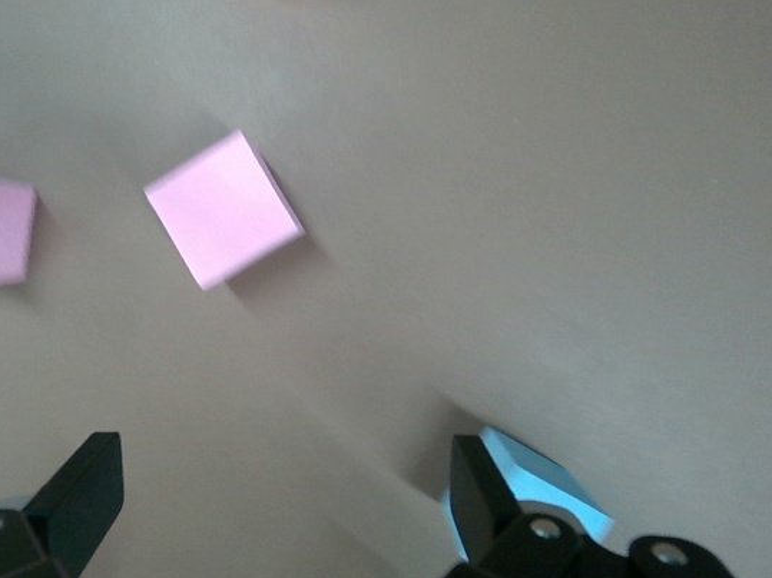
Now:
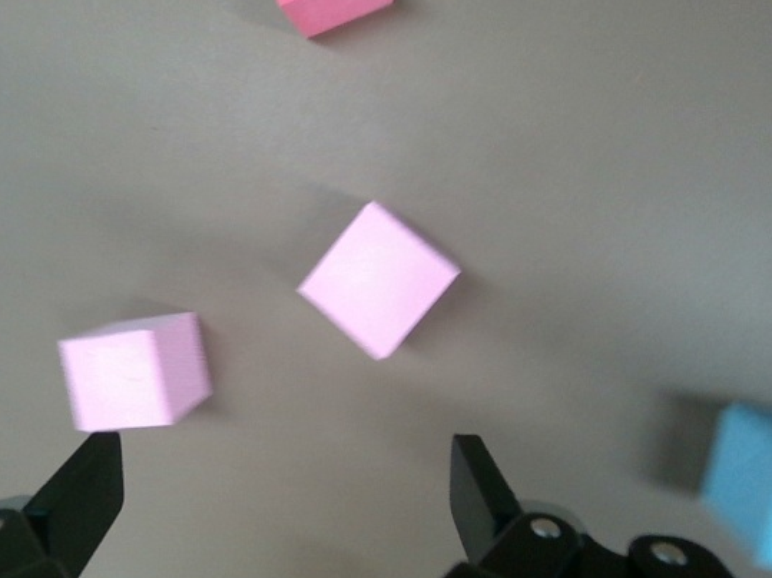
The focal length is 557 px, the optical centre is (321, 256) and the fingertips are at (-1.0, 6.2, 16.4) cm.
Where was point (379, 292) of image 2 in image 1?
[217, 219]
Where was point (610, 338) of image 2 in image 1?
[414, 340]
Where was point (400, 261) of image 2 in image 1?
[246, 198]
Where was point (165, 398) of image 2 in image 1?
out of view
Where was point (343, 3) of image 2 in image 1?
out of view
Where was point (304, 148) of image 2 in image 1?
[203, 68]
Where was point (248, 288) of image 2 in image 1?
[99, 182]
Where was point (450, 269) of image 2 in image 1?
[290, 223]
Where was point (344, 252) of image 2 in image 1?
[197, 170]
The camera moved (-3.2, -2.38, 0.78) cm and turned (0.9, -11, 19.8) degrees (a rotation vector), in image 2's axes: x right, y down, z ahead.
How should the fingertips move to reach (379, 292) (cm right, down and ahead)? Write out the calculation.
Match in image 1: (217, 219)
Lens distortion: small
Corrected for the turn = (217, 219) rotated by (-0.9, 11, -19.8) degrees = (318, 247)
Disparity in x = 318 - 379 = -61 px
Pixels from centre = 318 - 321 = -3 px
Depth = (focal length * move right - pixels from centre * move ahead) / disparity = (557 * (-3.2) - (-3) * 0.78) / (-61) = (-1782.4 - (-2.34)) / (-61) = -1780.06 / (-61) = 29.2 cm
Right of the camera = (x - centre x) * depth / focal length = (379 - 321) * 29.2 / 557 = 3.0 cm
Down from the camera = (y - centre y) * depth / focal length = (292 - 256) * 29.2 / 557 = 1.9 cm
From the fingertips = (right, down, depth) - fingertips = (3.0, 1.9, 29.2) - (-1.0, 6.2, 16.4) = (4.0, -4.3, 12.8) cm
Between the fingers? no
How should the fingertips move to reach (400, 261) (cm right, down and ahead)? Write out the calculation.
Match in image 1: (246, 198)
Lens distortion: small
Corrected for the turn = (246, 198) rotated by (-0.9, 11, -19.8) degrees = (338, 218)
Disparity in x = 338 - 400 = -62 px
Pixels from centre = 338 - 321 = 17 px
Depth = (focal length * move right - pixels from centre * move ahead) / disparity = (557 * (-3.2) - 17 * 0.78) / (-62) = (-1782.4 - 13.26) / (-62) = -1795.66 / (-62) = 29.0 cm
Right of the camera = (x - centre x) * depth / focal length = (400 - 321) * 29.0 / 557 = 4.1 cm
Down from the camera = (y - centre y) * depth / focal length = (261 - 256) * 29.0 / 557 = 0.3 cm
From the fingertips = (right, down, depth) - fingertips = (4.1, 0.3, 29.0) - (-1.0, 6.2, 16.4) = (5.1, -5.9, 12.6) cm
Between the fingers? no
